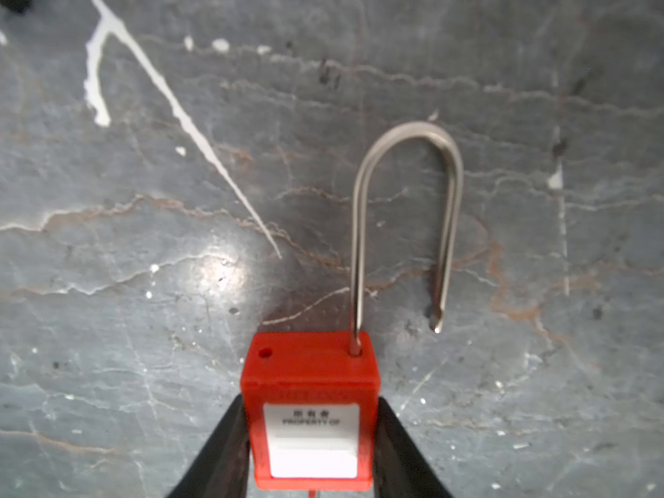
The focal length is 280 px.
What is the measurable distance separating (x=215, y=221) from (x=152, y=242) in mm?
20

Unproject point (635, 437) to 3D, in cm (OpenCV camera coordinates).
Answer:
(11.7, 6.8, 11.9)

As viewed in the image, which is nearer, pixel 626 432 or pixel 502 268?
pixel 502 268

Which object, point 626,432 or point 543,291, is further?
point 626,432

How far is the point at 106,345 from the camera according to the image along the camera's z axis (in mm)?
92

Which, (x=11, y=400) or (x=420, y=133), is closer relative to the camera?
(x=420, y=133)

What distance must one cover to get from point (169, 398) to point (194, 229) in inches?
2.65

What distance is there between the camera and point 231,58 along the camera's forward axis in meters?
0.06

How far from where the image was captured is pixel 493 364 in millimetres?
102

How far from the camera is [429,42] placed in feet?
0.21

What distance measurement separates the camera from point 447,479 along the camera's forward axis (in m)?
0.13

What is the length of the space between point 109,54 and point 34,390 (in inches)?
4.68

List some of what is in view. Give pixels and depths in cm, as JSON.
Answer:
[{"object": "steel shackle", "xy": [418, 129], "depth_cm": 7.1}, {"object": "red padlock", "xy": [309, 379], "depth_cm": 7.7}, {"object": "desk", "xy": [59, 302], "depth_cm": 8.5}]

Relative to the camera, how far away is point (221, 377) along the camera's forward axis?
10.0 centimetres

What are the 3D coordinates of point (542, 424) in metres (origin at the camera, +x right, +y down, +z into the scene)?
(0.081, 0.063, 0.115)

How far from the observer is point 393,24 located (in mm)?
63

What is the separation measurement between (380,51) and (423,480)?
8.9 centimetres

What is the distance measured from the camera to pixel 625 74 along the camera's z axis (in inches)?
2.75
